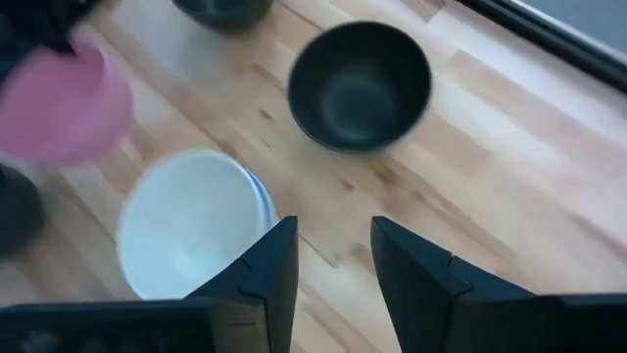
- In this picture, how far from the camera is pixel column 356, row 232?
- Roughly 0.370 m
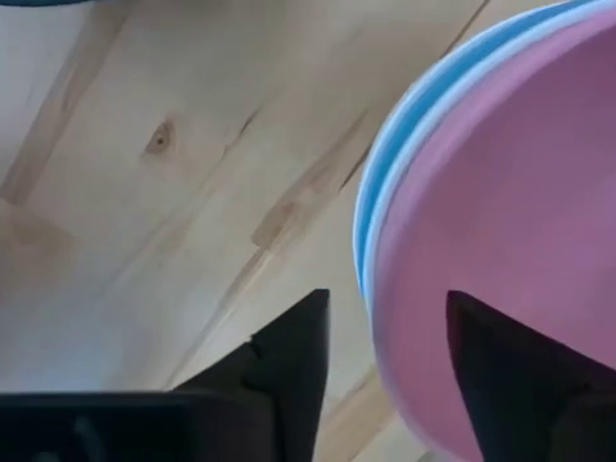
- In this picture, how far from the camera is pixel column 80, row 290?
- Roughly 0.234 m
